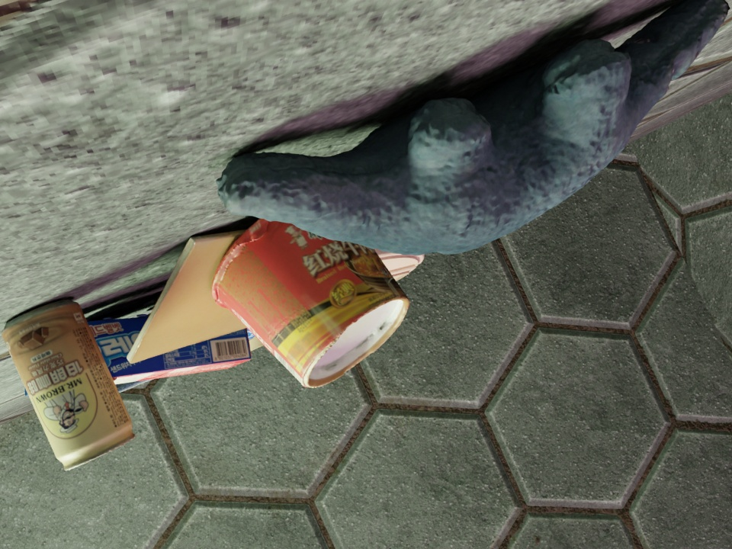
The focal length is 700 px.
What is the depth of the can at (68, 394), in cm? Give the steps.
Edge pixels: (34, 307), (101, 455)
Actual span ≈ 12.1 cm
Span in pixels = √((101 - 34)² + (455 - 307)²) = 162 px
Distance = focal length × actual span / span in pixels = 700 × 12.1 / 162 = 52.3 cm
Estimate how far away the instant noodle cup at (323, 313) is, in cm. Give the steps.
Edge pixels: (249, 227), (376, 350)
Actual span ≈ 14.4 cm
Span in pixels = √((376 - 249)² + (350 - 227)²) = 177 px
Distance = focal length × actual span / span in pixels = 700 × 14.4 / 177 = 56.9 cm
